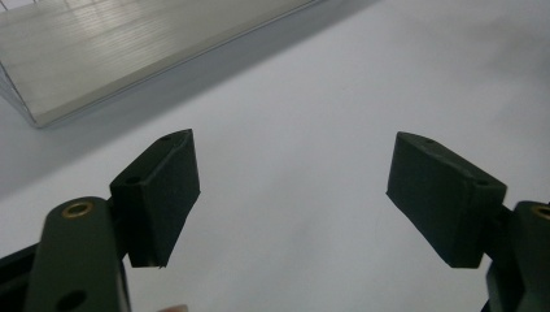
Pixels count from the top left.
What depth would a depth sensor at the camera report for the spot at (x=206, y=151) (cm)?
about 21.3 centimeters
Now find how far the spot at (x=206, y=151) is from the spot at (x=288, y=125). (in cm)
about 7.0 centimeters
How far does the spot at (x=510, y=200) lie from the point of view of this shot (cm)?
about 20.6 centimeters
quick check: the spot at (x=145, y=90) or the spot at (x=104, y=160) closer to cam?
the spot at (x=104, y=160)
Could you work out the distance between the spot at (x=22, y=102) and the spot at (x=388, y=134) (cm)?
about 28.9 centimeters
